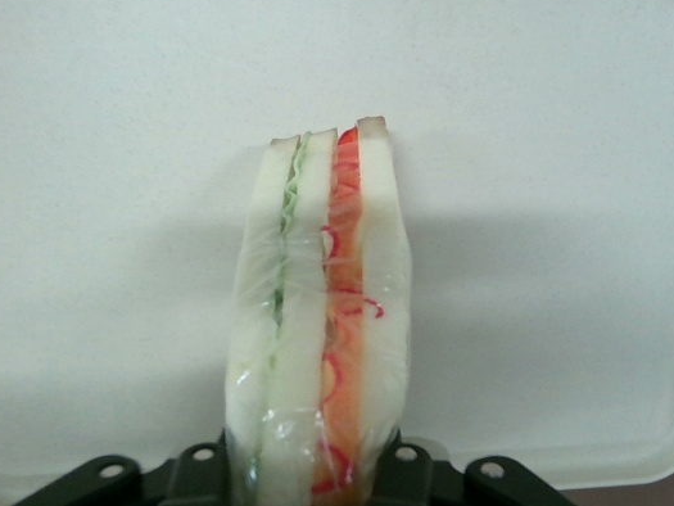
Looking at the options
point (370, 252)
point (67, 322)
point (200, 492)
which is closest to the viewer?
point (200, 492)

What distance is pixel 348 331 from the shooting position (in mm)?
129

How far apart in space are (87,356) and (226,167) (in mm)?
105

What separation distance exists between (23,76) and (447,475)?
0.678ft

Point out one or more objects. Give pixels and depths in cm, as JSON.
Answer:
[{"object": "cream tray", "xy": [560, 131], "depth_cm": 21.1}, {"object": "sandwich", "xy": [317, 338], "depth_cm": 12.8}]

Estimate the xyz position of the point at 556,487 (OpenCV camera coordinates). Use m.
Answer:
(0.112, 0.120, 0.248)

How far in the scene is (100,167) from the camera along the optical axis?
207 millimetres

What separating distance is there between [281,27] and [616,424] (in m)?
0.25

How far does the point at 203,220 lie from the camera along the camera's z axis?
0.21 m

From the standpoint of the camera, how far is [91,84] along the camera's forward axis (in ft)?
0.65

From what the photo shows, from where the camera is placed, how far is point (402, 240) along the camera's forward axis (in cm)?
14.6

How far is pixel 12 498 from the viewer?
0.777ft

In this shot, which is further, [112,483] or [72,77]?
[72,77]

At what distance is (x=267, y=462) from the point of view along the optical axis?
0.12m

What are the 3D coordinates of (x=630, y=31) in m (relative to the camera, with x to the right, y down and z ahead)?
(0.123, -0.093, 0.203)

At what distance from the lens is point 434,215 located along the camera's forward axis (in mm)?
217

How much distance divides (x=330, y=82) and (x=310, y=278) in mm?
101

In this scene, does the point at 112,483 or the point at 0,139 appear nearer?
the point at 112,483
